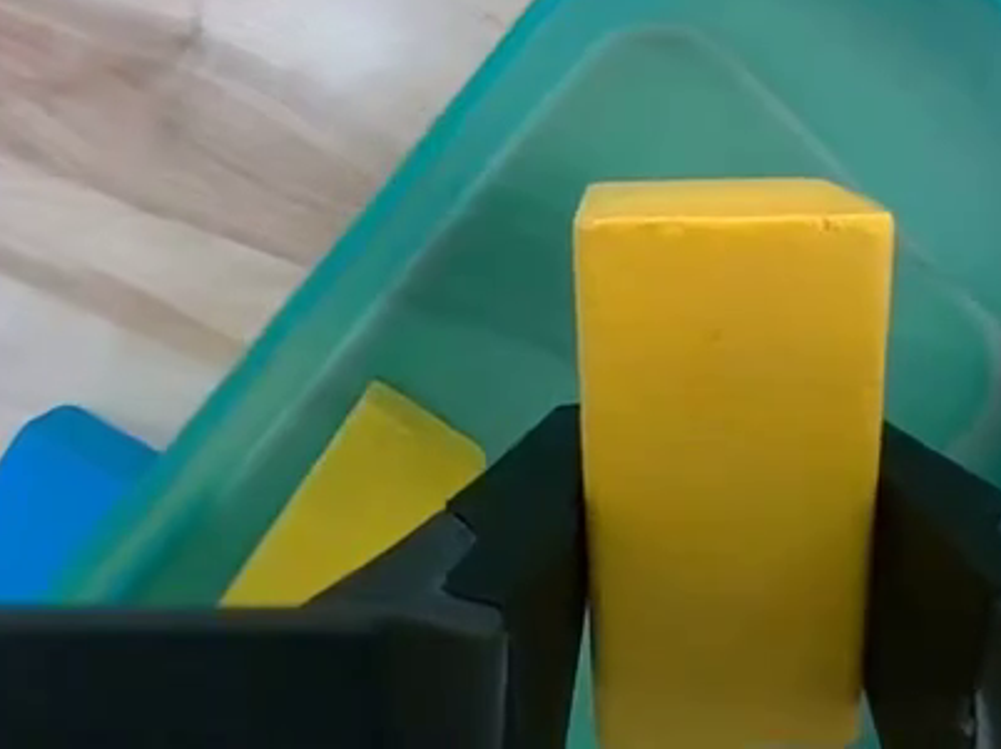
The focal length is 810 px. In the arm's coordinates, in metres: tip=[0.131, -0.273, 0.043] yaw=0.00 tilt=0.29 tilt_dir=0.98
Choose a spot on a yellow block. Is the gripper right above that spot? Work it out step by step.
Yellow block: pixel (730, 401)
Going straight down, the gripper lands at: (696, 443)
Gap right in the image: about -0.005 m, ignoring height (the point only appears right of the landing spot because of the viewpoint)
Gap up in the image: about 0.013 m
Image right, in the arm's axes = (cos(yaw), sin(yaw)) = (cos(0.00), sin(0.00)) = (1.000, 0.000)
Image up, in the arm's axes = (-sin(yaw), cos(yaw)) = (0.000, 1.000)
Move = gap right * image right + gap up * image up = -0.005 * (1.000, 0.000) + 0.013 * (0.000, 1.000) = (-0.005, 0.013) m
New position = tip + move = (0.131, -0.273) + (-0.005, 0.013) = (0.126, -0.260) m
Length of the move = sqrt((-0.005)^2 + 0.013^2) = 0.014 m
Lined up (within 0.02 m)? 0.014 < 0.02, so yes
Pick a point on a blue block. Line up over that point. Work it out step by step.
Blue block: pixel (21, 511)
Going straight down, the gripper lands at: (696, 443)
Gap right in the image: about -0.103 m
Gap up in the image: about -0.017 m
Image right, in the arm's axes = (cos(yaw), sin(yaw)) = (cos(0.00), sin(0.00)) = (1.000, 0.000)
Image up, in the arm's axes = (-sin(yaw), cos(yaw)) = (0.000, 1.000)
Move = gap right * image right + gap up * image up = -0.103 * (1.000, 0.000) + (-0.017) * (0.000, 1.000) = (-0.103, -0.017) m
New position = tip + move = (0.131, -0.273) + (-0.103, -0.017) = (0.028, -0.290) m
Length of the move = sqrt((-0.103)^2 + (-0.017)^2) = 0.104 m
Lined up to begin with (within 0.02 m)? 0.104 >= 0.02, so no
